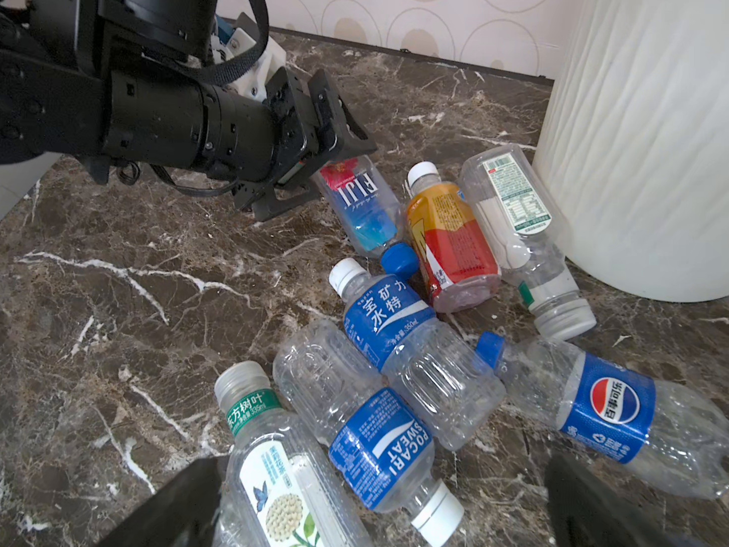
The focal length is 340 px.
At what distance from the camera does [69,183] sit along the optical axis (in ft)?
1.52

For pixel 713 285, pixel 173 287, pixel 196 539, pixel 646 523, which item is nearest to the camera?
pixel 646 523

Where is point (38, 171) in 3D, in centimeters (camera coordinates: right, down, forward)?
(-47.1, -13.8, 51.9)

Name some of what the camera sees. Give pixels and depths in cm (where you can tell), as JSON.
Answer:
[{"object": "clear Fiji bottle", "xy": [360, 201]}, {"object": "orange-red bottle", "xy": [454, 238], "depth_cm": 26.8}, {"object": "Pocari Sweat bottle", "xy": [381, 447], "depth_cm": 21.0}, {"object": "green-capped bottle", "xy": [288, 484], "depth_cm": 21.4}, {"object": "bin", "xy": [710, 138], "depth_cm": 15.6}]

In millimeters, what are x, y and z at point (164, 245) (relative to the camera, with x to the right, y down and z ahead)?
(-223, -30, 394)

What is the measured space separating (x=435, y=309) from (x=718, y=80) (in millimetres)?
202

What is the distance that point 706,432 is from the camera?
0.598 ft

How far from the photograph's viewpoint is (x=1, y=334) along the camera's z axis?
1.249 ft

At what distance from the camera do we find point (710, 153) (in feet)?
0.53

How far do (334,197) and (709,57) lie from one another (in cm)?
25.1

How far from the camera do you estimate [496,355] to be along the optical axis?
247mm

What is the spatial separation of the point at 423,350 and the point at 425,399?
0.03 meters

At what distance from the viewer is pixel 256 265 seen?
1.185ft

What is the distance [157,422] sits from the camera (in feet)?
1.01

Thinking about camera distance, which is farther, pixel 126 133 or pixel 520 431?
pixel 520 431

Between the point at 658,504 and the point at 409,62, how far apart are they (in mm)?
498

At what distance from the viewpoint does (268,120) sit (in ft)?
0.83

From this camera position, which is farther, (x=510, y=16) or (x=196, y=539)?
(x=510, y=16)
